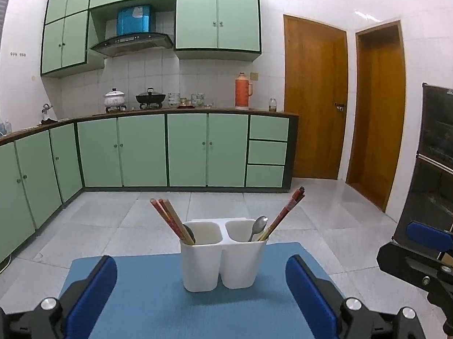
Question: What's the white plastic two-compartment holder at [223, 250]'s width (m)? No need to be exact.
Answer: About 0.14 meters.

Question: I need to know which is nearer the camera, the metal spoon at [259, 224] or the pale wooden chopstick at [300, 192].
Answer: The pale wooden chopstick.

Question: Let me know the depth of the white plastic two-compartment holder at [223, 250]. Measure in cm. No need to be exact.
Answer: About 36 centimeters.

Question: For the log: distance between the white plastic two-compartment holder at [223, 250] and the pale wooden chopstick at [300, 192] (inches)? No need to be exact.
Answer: About 6 inches.

